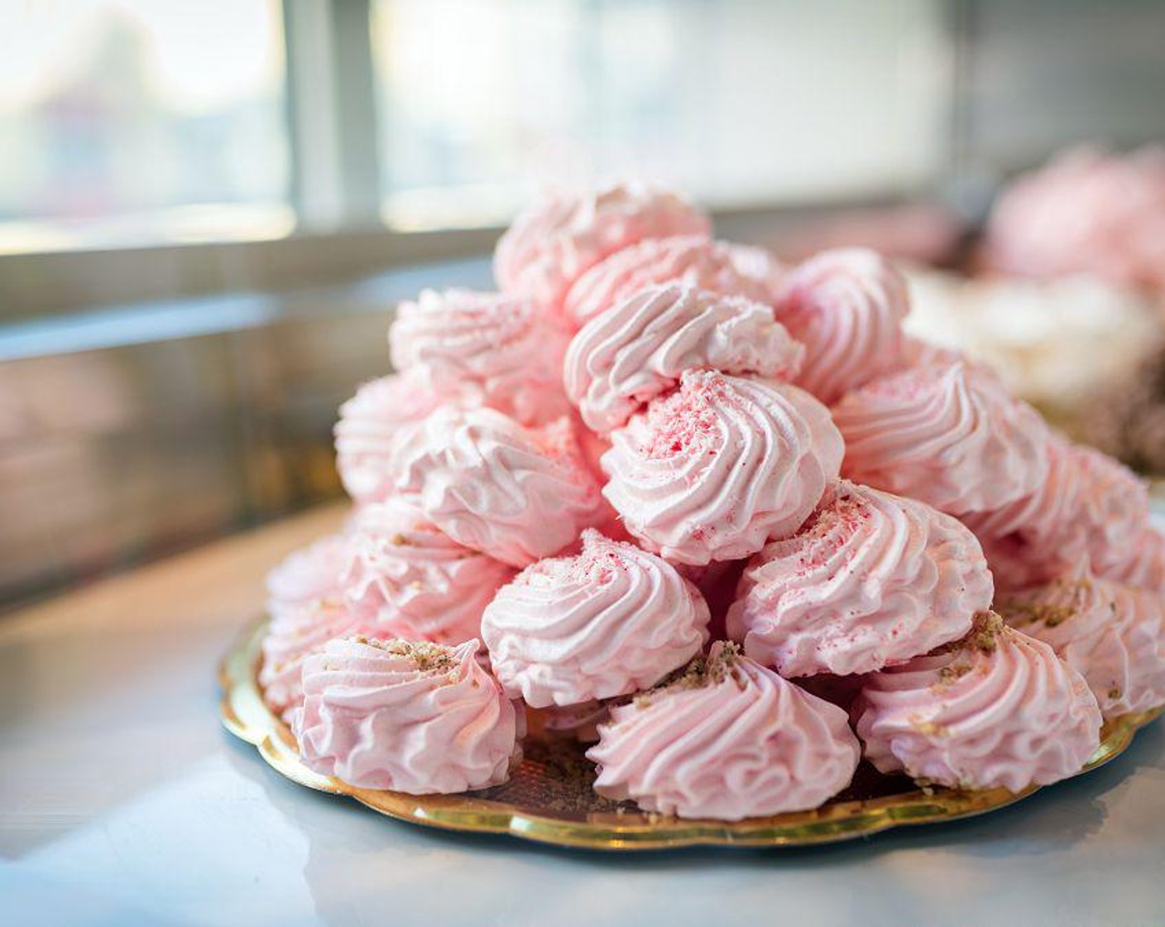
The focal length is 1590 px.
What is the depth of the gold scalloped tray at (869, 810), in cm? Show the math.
Endpoints: (218, 674), (1108, 763)
Physical size ~ 24.4 cm
Apparent size = sqrt((1108 - 218)**2 + (763 - 674)**2) = 894 px
Distance = focal length * physical size / apparent size = 1590 * 24.4 / 894 = 43.4 cm
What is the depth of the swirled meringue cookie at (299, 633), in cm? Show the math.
Endpoints: (308, 547), (293, 716)
Physical size ~ 5.7 cm
Apparent size = sqrt((308 - 293)**2 + (716 - 547)**2) = 170 px
Distance = focal length * physical size / apparent size = 1590 * 5.7 / 170 = 53.3 cm
